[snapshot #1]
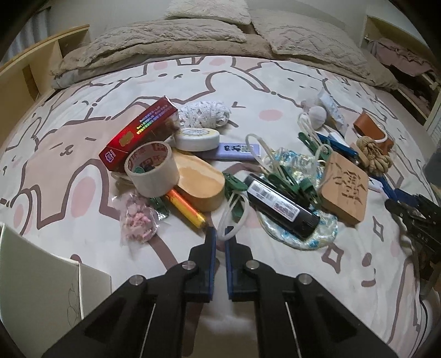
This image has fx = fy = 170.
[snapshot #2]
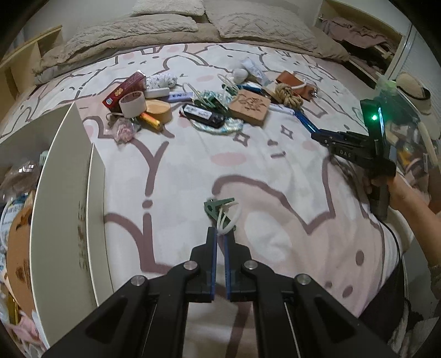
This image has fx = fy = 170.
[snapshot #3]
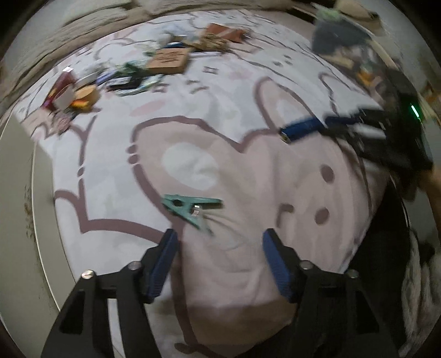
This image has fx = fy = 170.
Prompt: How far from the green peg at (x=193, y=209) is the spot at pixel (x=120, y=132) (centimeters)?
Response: 14.0

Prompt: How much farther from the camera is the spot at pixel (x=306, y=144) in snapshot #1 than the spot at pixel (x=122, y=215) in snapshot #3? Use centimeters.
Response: 6.1

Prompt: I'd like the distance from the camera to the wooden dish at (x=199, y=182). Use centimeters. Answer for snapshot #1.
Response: 15.0

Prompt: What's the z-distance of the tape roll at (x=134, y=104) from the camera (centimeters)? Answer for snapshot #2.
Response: 21.4

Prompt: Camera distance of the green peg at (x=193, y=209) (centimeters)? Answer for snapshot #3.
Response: 14.7

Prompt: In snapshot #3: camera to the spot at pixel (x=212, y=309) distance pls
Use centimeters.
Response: 11.8

